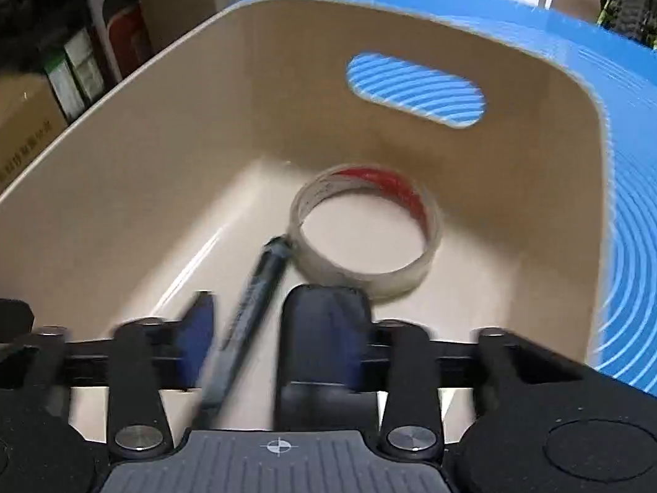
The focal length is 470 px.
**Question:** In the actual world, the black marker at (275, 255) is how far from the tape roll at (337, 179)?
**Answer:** From the black marker at (275, 255) to the tape roll at (337, 179) it is 6cm.

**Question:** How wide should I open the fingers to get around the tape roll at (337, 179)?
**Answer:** The true width of the tape roll at (337, 179) is 9cm.

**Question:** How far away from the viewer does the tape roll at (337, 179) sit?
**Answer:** Relative to the camera, the tape roll at (337, 179) sits at a depth of 29cm.

